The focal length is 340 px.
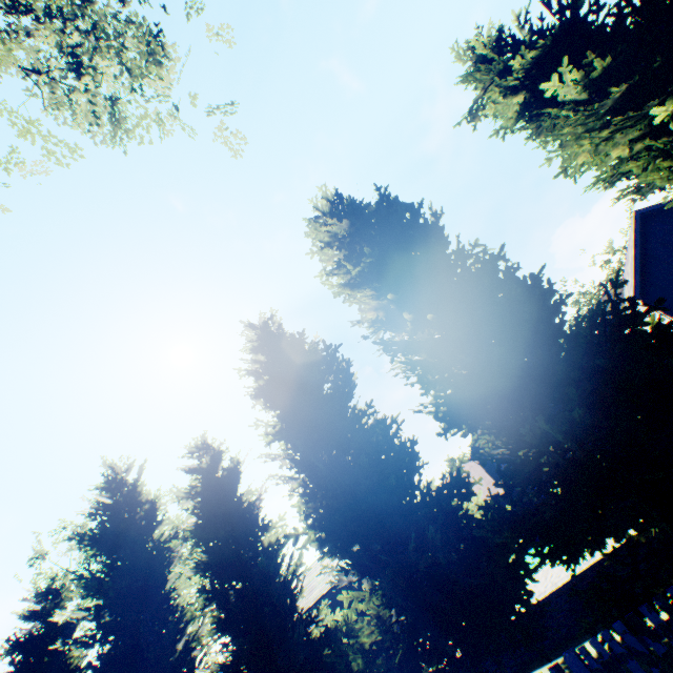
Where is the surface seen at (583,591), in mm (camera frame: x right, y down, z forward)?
(3976, 4112, 5426)

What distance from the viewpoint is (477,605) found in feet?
21.0

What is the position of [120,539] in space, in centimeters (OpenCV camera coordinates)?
(-869, 818, 1353)

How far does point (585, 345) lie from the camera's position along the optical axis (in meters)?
4.82

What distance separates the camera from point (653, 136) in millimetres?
7391

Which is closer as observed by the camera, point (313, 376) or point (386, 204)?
point (386, 204)

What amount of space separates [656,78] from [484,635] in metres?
11.3

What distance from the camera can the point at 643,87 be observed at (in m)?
6.82

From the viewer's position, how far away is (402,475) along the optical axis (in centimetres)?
903

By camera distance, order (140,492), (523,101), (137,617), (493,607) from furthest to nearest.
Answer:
(140,492)
(137,617)
(523,101)
(493,607)

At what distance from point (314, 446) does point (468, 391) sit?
4.83m

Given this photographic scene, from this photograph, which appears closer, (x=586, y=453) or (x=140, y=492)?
(x=586, y=453)

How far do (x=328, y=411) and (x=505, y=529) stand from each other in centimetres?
446

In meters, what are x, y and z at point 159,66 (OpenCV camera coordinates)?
(-4.43, -6.74, 8.41)

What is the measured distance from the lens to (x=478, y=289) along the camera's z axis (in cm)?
601

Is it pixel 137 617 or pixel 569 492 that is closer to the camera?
pixel 569 492

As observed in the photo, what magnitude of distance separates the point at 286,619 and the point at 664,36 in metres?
16.9

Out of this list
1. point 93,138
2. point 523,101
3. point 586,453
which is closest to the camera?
point 586,453

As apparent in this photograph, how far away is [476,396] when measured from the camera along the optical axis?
20.5ft

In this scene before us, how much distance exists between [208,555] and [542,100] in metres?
16.5

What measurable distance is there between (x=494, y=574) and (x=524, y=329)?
467cm

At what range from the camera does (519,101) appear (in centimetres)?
885

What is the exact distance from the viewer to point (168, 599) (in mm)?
12781
